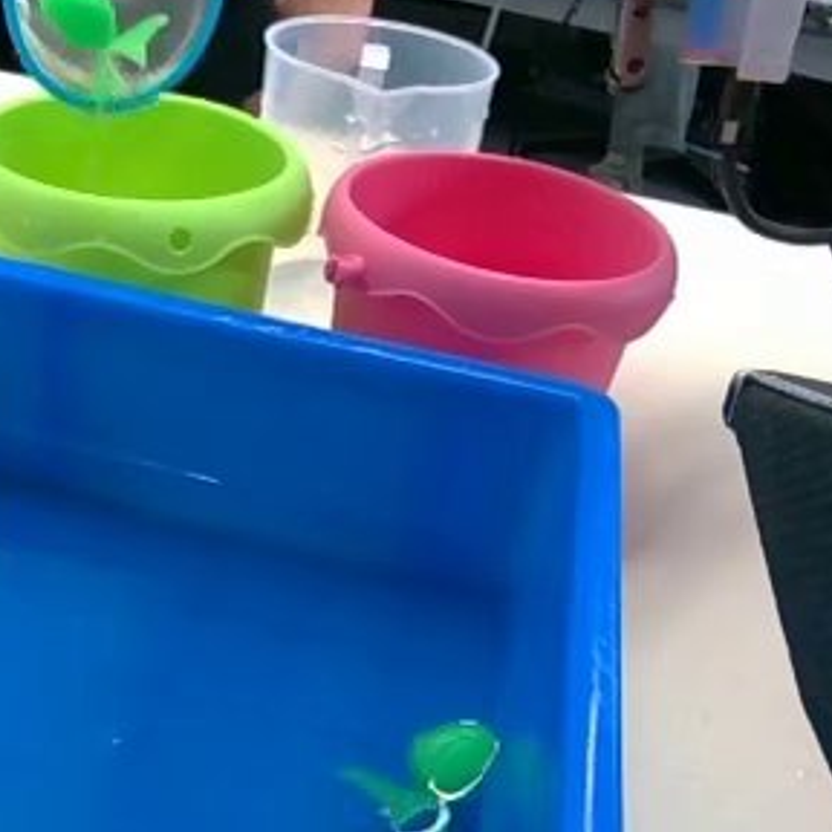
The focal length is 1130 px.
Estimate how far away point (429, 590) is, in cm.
32.0
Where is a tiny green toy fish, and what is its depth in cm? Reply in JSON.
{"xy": [85, 15], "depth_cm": 35.4}
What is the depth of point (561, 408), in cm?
28.8
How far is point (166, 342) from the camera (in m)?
0.308
